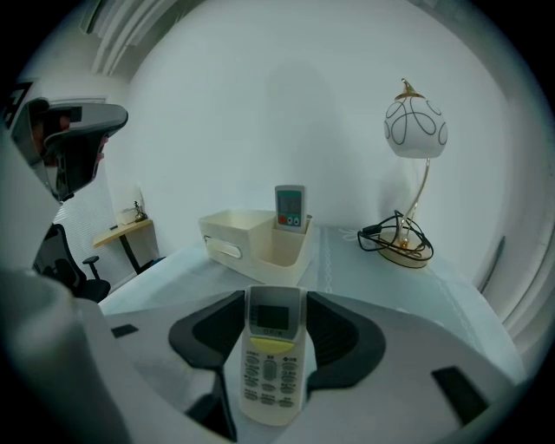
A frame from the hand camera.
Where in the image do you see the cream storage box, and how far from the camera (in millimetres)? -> (247, 238), 203 mm
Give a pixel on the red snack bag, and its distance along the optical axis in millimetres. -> The camera can't see the red snack bag from here.
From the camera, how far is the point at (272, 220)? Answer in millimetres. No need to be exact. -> Around 253 mm.
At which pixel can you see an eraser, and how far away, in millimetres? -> I don't see any eraser in this image.
